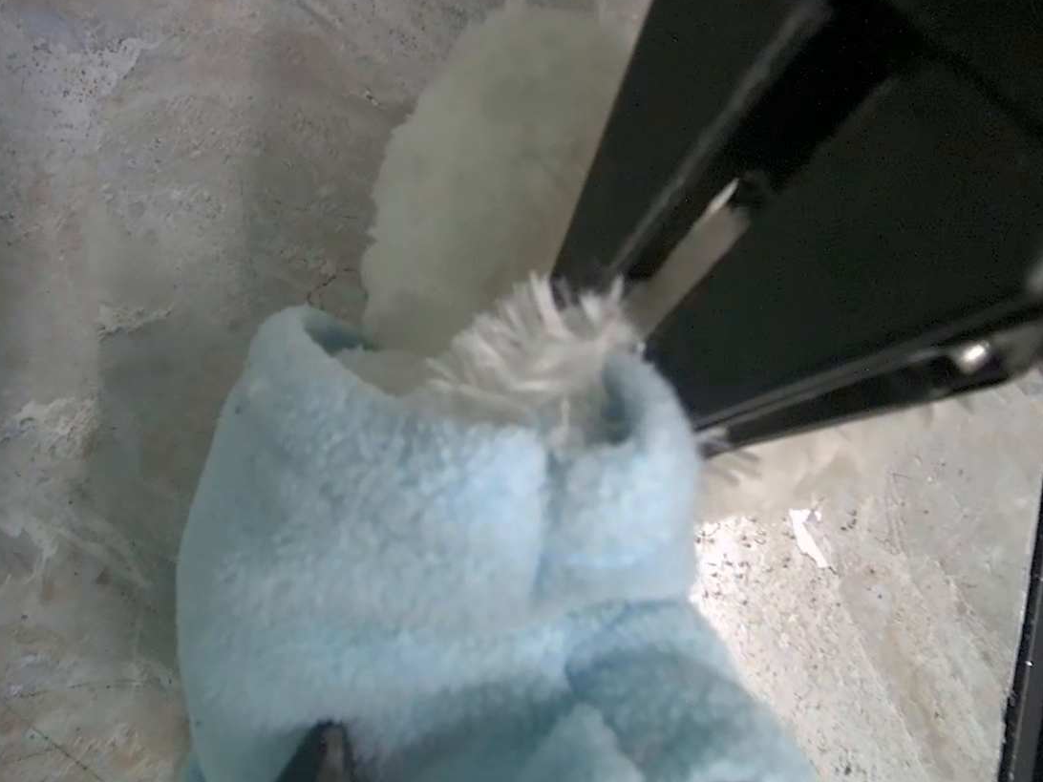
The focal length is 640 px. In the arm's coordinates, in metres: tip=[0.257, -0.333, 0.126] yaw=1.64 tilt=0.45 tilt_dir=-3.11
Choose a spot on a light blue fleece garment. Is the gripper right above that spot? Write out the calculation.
Light blue fleece garment: at (434, 583)
Where the gripper would land: (475, 752)
Error right in the picture ≈ -0.005 m
Error up in the picture ≈ 0.030 m
Picture right, in the arm's axes = (cos(yaw), sin(yaw)) = (cos(1.64), sin(1.64)) = (-0.069, 0.998)
Picture up, in the arm's axes = (-sin(yaw), cos(yaw)) = (-0.998, -0.069)
Move = error right · picture right + error up · picture up = -0.005 · (-0.069, 0.998) + 0.030 · (-0.998, -0.069) = (-0.030, -0.007) m
New position = tip + move = (0.257, -0.333) + (-0.030, -0.007) = (0.227, -0.340) m
Length of the move = √((-0.030)² + (-0.007)²) = 0.031 m
Lined up (within 0.02 m)? 0.031 ≥ 0.02, so no
